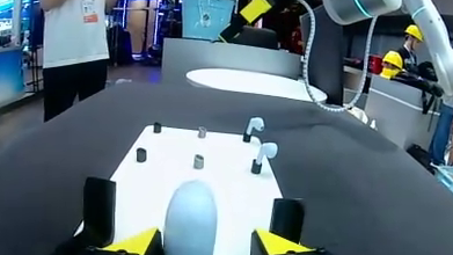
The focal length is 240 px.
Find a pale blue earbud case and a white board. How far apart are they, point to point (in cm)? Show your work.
Pale blue earbud case: pixel (190, 228), depth ≈ 9.0 cm
White board: pixel (224, 191), depth ≈ 21.0 cm
Offset in the image plane ≈ 2.5 cm
Depth offset = 21.0 − 9.0 = 12.0 cm
Straight-line distance = √(offset in the image plane² + depth offset²) = √(2.5² + 12.0²) = 12.3 cm
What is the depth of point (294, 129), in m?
0.415
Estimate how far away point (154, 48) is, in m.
5.210
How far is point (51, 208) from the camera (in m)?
0.162
